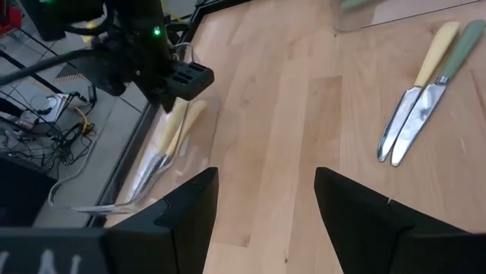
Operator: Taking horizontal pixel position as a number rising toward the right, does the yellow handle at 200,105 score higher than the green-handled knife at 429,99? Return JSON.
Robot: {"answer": "no"}
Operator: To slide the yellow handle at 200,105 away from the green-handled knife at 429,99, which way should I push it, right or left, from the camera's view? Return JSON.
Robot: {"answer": "left"}
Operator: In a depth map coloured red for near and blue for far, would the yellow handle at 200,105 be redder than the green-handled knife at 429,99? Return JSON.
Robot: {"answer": "no"}
